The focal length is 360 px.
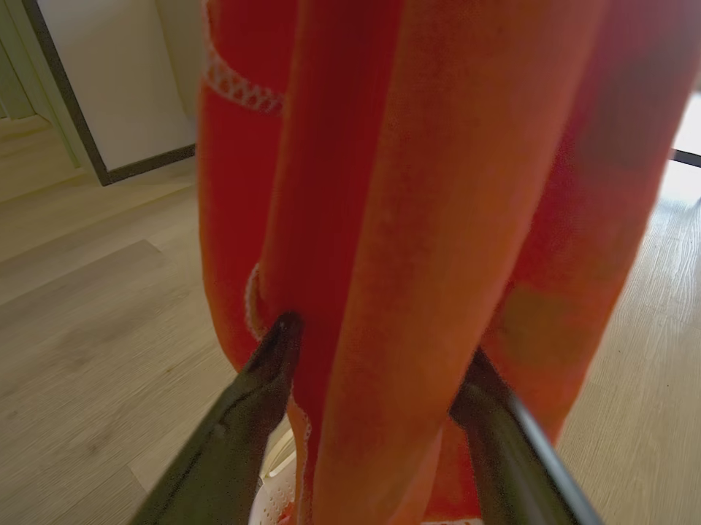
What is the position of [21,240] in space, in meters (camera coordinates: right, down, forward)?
(-0.928, -0.061, 1.023)

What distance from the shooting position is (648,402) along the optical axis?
0.607 metres

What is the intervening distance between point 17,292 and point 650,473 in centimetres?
130.6

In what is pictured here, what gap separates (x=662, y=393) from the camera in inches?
24.31

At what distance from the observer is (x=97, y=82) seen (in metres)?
1.103

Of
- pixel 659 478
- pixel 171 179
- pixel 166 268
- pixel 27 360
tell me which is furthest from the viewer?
pixel 171 179

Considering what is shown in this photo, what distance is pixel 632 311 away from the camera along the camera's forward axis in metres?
0.770

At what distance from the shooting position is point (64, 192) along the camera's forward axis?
1237mm

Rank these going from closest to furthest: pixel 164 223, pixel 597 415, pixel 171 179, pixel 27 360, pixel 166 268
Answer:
1. pixel 597 415
2. pixel 27 360
3. pixel 166 268
4. pixel 164 223
5. pixel 171 179

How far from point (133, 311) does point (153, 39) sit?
910 mm

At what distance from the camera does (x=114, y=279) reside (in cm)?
88.4

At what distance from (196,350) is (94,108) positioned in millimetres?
921

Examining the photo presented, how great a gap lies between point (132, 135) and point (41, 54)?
1.047 ft

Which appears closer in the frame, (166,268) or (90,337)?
(90,337)

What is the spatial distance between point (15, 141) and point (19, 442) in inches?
65.75

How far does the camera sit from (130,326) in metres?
0.772

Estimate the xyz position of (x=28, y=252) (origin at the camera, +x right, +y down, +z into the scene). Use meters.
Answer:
(-0.866, -0.027, 0.977)

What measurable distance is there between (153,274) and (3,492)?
0.492m

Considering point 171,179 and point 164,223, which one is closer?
point 164,223

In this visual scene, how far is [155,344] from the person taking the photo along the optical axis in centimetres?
73.3

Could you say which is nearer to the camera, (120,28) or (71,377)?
(71,377)

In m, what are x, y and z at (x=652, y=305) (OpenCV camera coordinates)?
(0.685, 0.099, 0.782)

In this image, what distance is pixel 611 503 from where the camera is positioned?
1.608 feet
